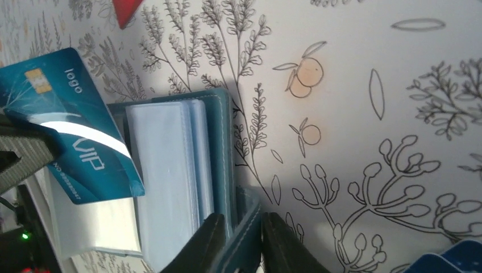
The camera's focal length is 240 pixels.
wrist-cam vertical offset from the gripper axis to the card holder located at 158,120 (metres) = 0.030 up
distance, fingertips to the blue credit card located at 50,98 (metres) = 0.116
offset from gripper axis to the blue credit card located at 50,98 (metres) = 0.100 left; 0.038 up
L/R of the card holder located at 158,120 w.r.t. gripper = left
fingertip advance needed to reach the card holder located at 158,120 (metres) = 0.033
